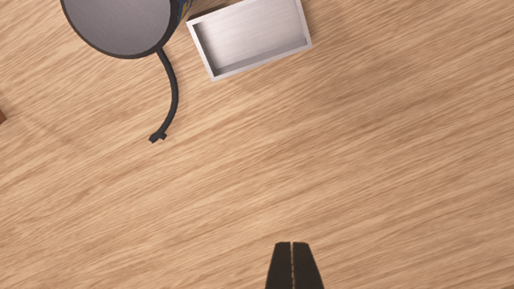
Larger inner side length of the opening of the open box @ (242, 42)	0.09 m
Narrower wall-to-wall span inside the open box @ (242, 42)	0.05 m
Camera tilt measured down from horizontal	59°
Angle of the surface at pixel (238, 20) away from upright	90°
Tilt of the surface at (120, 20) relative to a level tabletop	0°
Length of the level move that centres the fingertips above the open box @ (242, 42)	0.02 m
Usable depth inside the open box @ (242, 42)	0.02 m
